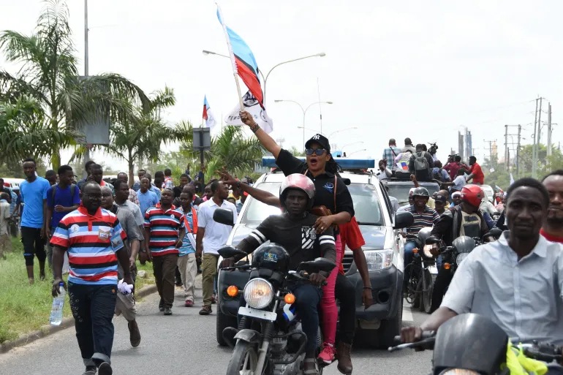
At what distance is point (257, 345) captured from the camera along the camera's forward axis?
5969mm

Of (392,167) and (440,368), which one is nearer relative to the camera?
(440,368)

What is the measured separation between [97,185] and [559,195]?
3888 mm

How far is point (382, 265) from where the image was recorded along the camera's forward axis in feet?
30.6

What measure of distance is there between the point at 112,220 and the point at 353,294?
6.99 ft

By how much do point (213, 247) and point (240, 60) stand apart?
2723 millimetres

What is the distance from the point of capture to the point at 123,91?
2469cm

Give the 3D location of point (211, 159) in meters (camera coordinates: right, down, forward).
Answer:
(-2.99, -1.19, 38.59)

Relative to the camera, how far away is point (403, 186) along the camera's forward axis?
20.9 m

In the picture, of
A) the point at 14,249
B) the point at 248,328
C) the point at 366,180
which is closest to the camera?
the point at 248,328

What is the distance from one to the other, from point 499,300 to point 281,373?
99.6 inches

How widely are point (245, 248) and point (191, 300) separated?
7137mm

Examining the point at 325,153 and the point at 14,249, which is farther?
the point at 14,249

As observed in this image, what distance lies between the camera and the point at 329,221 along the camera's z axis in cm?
665

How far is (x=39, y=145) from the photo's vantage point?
1928 centimetres

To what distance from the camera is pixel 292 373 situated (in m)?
6.19

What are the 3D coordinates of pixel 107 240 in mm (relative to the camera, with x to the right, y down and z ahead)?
(-1458, 446, 7539)

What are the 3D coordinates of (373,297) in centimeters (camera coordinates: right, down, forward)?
(94, 112, 922)

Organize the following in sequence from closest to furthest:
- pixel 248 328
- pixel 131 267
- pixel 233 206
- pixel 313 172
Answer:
pixel 248 328 < pixel 313 172 < pixel 131 267 < pixel 233 206

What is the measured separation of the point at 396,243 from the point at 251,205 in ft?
5.75

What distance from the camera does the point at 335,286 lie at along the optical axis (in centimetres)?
709

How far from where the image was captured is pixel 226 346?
9758 millimetres

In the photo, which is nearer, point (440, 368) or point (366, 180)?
point (440, 368)
